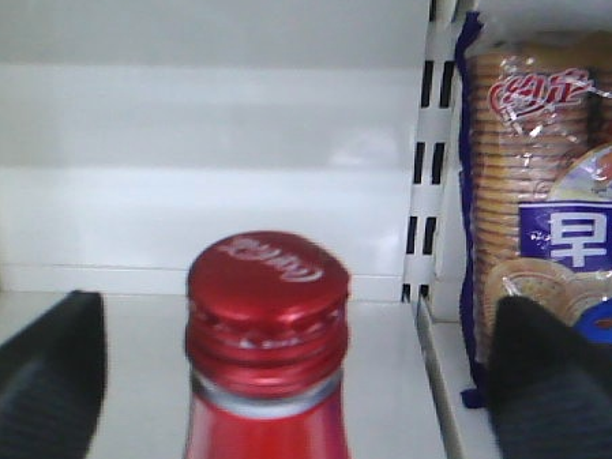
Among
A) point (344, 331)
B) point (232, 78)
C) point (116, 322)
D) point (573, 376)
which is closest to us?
point (573, 376)

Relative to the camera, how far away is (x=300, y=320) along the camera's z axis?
0.108m

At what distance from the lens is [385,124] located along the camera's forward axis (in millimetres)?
394

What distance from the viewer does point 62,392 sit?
0.100 metres

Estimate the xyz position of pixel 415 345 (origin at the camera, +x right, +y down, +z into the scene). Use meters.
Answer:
(0.064, 0.068, 0.402)

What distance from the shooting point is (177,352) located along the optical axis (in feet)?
1.306

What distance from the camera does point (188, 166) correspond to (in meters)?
0.412

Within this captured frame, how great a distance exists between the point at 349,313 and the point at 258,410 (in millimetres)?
323

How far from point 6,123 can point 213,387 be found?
34.3 cm

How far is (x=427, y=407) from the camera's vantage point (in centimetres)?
35.5

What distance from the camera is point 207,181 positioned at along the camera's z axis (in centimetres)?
41.6

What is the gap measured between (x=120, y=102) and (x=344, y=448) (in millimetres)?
308

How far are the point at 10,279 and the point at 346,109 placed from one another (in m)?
0.248

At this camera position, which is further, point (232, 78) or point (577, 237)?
point (232, 78)

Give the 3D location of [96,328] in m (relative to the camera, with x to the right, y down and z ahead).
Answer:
(-0.034, 0.016, 0.110)

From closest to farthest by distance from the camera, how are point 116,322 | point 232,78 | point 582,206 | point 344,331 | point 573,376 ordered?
1. point 573,376
2. point 344,331
3. point 582,206
4. point 232,78
5. point 116,322

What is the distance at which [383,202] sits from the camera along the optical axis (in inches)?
16.38

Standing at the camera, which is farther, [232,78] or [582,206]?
[232,78]

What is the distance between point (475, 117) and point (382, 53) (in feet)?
0.258

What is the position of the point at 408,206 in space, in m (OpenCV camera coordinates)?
(0.063, -0.014, 0.416)

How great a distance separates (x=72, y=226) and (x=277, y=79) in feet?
0.540

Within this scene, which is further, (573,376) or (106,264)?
(106,264)

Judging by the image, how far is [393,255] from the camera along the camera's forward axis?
43.1 centimetres
